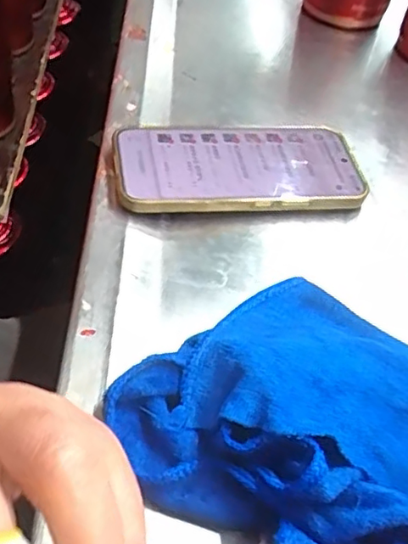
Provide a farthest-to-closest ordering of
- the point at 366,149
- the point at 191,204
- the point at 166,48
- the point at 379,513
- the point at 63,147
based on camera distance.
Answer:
the point at 63,147 > the point at 166,48 > the point at 366,149 > the point at 191,204 > the point at 379,513

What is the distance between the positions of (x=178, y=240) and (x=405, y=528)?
20.6 centimetres

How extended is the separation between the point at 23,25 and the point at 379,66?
1.522 feet

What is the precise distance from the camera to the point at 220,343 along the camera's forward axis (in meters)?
0.281

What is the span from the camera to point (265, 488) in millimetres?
237

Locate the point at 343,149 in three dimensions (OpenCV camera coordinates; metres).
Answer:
(0.092, -0.081, 0.416)

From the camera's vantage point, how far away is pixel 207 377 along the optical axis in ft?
0.896

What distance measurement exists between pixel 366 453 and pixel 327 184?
199 millimetres

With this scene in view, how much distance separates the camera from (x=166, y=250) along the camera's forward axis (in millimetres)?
356

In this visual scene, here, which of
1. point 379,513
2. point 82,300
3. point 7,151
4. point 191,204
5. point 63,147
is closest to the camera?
point 379,513

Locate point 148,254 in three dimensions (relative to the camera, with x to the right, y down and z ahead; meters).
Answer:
(-0.033, -0.010, 0.351)

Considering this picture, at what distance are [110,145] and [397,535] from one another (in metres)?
0.285

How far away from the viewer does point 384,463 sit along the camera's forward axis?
23.9 cm

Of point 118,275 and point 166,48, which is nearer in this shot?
point 118,275

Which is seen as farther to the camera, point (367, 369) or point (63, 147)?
point (63, 147)

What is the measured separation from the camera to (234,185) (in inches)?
14.92

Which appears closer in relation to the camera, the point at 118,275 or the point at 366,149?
the point at 118,275

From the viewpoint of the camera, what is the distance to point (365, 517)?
220mm

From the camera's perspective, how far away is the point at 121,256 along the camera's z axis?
0.340 meters

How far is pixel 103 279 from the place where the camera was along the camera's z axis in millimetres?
328

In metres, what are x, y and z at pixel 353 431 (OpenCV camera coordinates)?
(0.060, 0.065, 0.244)

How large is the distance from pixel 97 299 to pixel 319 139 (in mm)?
197

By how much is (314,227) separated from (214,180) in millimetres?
71
